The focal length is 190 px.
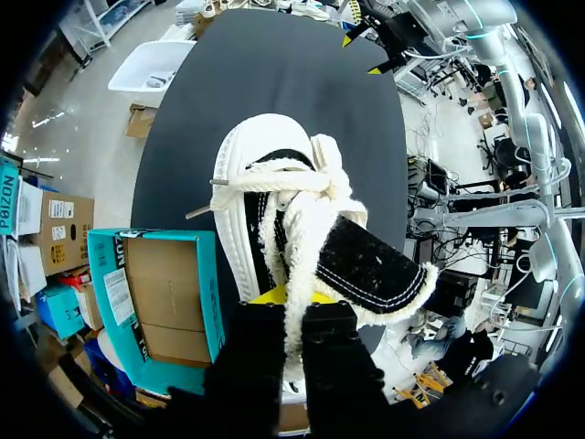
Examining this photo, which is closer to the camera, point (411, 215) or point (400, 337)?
point (411, 215)

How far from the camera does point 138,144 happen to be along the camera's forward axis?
0.88 meters

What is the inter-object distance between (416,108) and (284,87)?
6.433 ft

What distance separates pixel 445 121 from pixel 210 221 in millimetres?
2838

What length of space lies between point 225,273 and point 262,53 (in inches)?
23.13

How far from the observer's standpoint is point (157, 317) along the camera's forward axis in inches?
12.52

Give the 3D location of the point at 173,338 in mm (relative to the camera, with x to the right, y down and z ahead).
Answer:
(-289, 294, 322)

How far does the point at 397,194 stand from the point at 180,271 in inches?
22.38

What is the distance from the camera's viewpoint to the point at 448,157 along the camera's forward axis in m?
1.68

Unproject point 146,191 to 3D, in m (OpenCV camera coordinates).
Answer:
(-0.329, -0.053, 0.336)

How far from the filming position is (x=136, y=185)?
0.33 meters

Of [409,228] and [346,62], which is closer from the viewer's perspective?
[346,62]

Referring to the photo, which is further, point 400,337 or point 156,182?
point 400,337

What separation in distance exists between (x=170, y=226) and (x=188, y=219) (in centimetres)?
4.6

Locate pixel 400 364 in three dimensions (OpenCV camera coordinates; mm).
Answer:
(1278, 1791, 1532)

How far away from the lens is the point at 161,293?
326 mm

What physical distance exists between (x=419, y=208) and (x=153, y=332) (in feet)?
5.43

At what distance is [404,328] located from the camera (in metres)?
1.52

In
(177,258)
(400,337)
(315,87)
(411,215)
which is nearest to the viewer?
(177,258)

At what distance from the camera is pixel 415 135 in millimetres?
1521

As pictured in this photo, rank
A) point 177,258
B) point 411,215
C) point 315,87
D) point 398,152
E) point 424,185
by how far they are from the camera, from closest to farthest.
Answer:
1. point 177,258
2. point 315,87
3. point 398,152
4. point 424,185
5. point 411,215

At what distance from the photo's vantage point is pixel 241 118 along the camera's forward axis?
0.39 metres

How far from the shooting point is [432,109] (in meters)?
1.65
